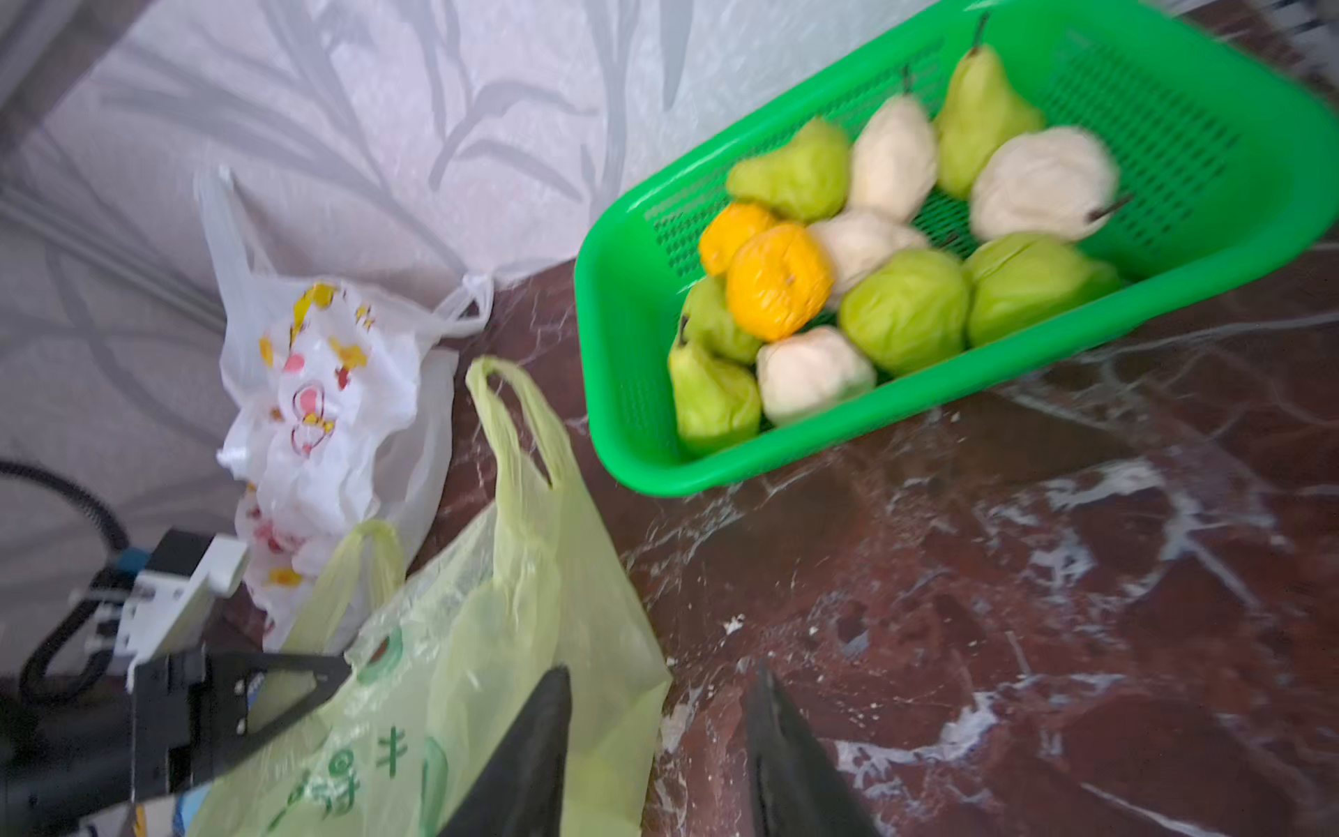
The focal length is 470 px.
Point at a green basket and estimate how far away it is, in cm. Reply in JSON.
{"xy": [1183, 234], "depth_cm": 24.3}
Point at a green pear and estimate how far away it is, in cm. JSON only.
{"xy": [797, 178], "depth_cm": 33.9}
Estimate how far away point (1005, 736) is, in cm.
23.9
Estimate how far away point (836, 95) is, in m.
0.357
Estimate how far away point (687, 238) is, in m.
0.428
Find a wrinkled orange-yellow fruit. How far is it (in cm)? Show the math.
Pixel: (778, 280)
Edge pixels: (745, 243), (808, 321)
Size in the image = sqrt((808 - 745)^2 + (321 - 243)^2) = 100 px
Actual size: about 6.2 cm
Depth = focal length * actual size / size in the image = 470 * 6.2 / 100 = 29.1 cm
